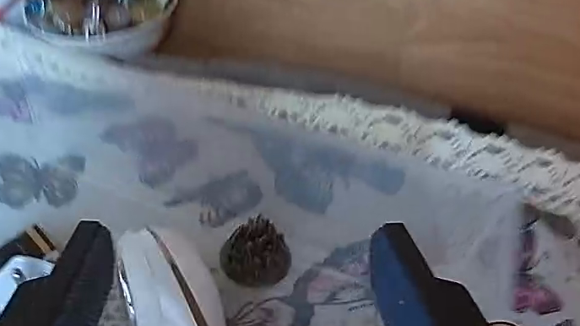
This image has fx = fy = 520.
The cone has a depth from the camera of 23 centimeters.
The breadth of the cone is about 3 centimeters.
